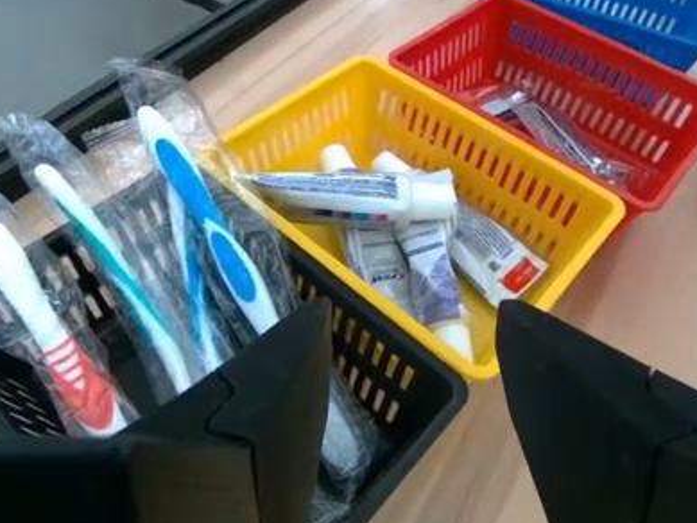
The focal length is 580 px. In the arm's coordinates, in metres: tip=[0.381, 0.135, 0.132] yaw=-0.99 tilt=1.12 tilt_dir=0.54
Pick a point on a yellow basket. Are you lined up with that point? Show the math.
Yellow basket: at (323, 90)
Spot straight below the gripper: (376, 494)
Offset right in the picture ≈ -0.027 m
Offset up in the picture ≈ 0.187 m
Picture right, in the arm's axes = (cos(yaw), sin(yaw)) = (cos(-0.99), sin(-0.99)) = (0.549, -0.836)
Picture up, in the arm's axes = (-sin(yaw), cos(yaw)) = (0.836, 0.549)
Move = offset right * picture right + offset up * picture up = -0.027 * (0.549, -0.836) + 0.187 * (0.836, 0.549) = (0.142, 0.125) m
Goal = tip + move = (0.381, 0.135) + (0.142, 0.125) = (0.523, 0.260) m
Distance to move = sqrt(0.142^2 + 0.125^2) = 0.189 m
Lined up (within 0.02 m)? 0.189 >= 0.02, so no
